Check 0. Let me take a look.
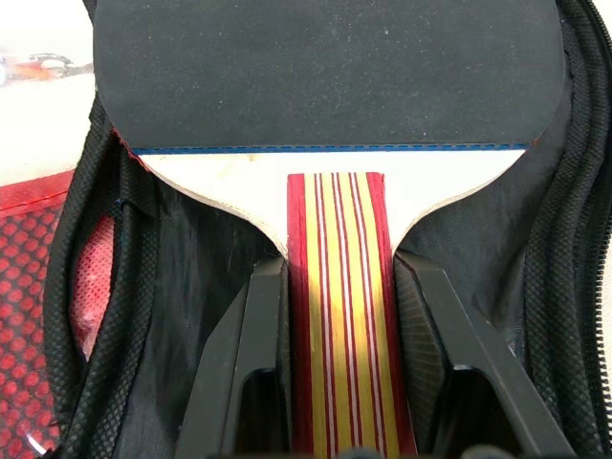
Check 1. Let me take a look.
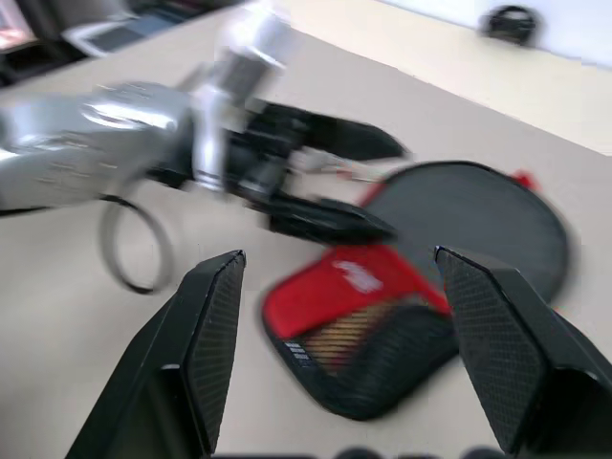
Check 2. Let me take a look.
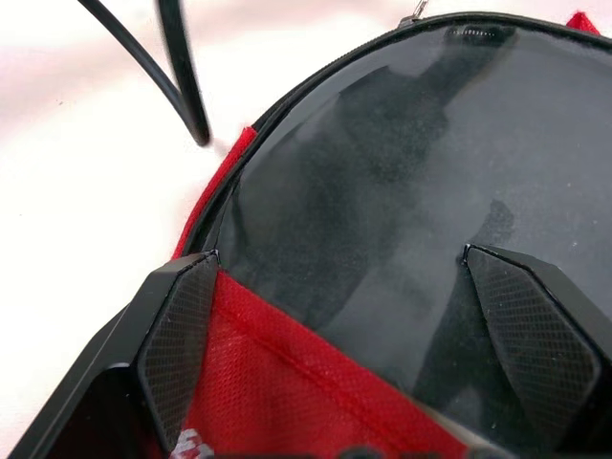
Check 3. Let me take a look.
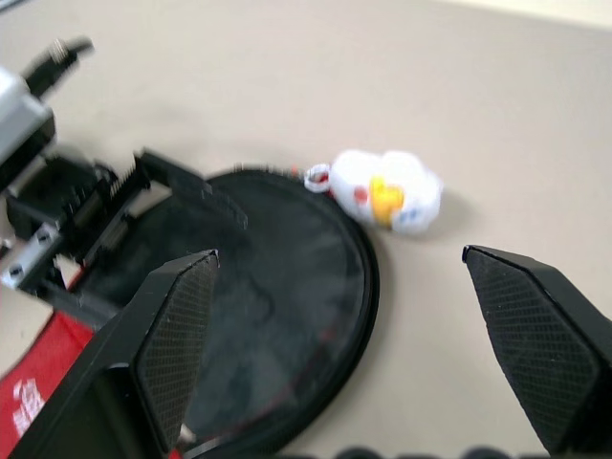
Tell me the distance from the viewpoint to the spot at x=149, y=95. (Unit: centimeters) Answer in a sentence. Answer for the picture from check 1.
I'd estimate 24.3 cm.
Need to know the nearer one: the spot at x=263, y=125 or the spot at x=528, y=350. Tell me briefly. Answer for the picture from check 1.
The spot at x=528, y=350, by the look of it.
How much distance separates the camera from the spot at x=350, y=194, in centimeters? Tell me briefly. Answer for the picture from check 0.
About 9.6 cm from the camera.
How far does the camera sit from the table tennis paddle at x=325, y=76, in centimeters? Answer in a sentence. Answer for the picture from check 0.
I'd say 10.9 cm.
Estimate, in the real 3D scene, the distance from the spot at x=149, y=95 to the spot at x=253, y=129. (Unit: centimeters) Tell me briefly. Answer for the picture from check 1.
approx 7.1 cm
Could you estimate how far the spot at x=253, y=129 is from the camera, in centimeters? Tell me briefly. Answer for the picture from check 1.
Roughly 24.5 cm from the viewpoint.
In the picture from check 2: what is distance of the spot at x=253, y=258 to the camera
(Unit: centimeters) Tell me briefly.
About 10.5 cm.
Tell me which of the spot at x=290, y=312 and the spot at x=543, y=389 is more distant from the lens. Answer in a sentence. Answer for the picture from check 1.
The farther one is the spot at x=290, y=312.
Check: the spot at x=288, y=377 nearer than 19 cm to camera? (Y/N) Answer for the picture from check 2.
Y
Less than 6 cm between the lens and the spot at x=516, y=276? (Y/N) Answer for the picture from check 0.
N
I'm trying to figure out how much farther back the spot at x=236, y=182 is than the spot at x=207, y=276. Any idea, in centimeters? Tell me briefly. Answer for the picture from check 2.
2.2 cm.
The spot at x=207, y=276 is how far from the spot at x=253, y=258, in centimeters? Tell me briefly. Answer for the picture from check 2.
1.6 cm
